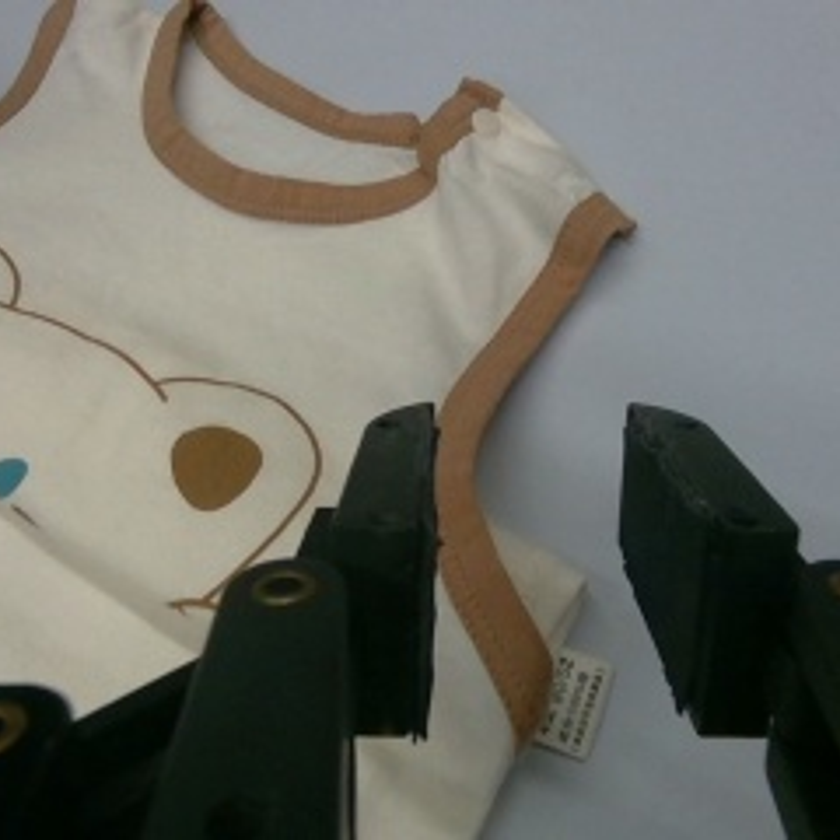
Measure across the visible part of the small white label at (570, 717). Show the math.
Physical size ≈ 1.9 cm
Edges: (560, 751), (590, 657)
Apparent size = √((590 − 560)² + (751 − 657)²) = 99 px
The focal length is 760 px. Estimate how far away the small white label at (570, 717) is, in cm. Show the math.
Distance from the camera = focal length × physical size / apparent size = 760 × 1.9 / 99 = 14.6 cm
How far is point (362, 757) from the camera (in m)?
0.150
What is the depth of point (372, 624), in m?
0.074
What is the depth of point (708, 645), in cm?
7.5
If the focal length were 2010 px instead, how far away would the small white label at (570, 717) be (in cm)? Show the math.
Distance from the camera = focal length × physical size / apparent size = 2010 × 1.9 / 99 = 38.6 cm
